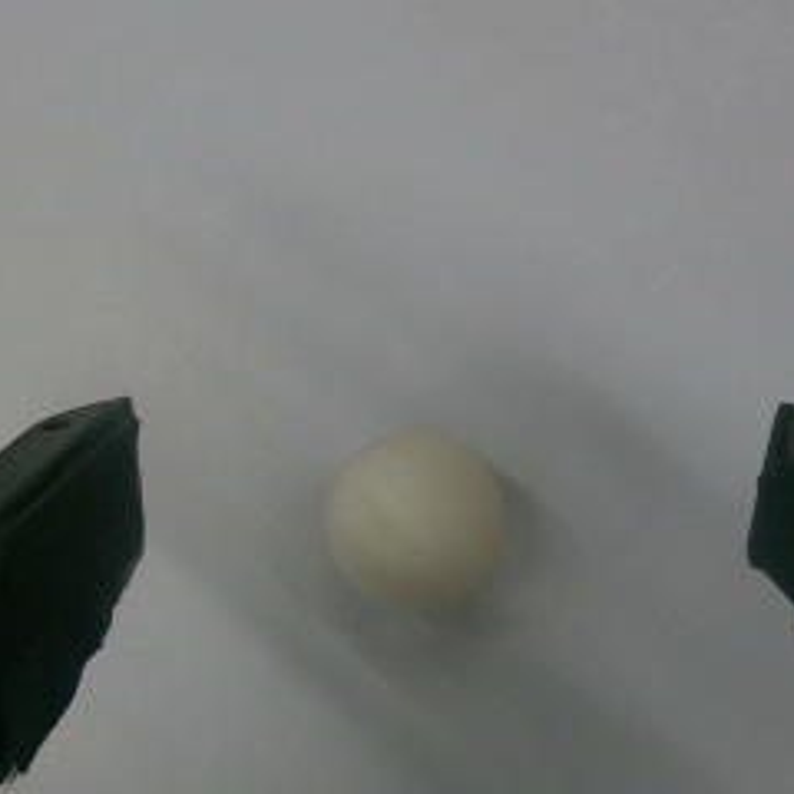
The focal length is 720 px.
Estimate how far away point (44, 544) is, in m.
0.069
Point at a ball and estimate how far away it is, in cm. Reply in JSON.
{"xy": [415, 514], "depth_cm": 14.9}
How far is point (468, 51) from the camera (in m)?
0.245
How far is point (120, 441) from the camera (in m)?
0.084
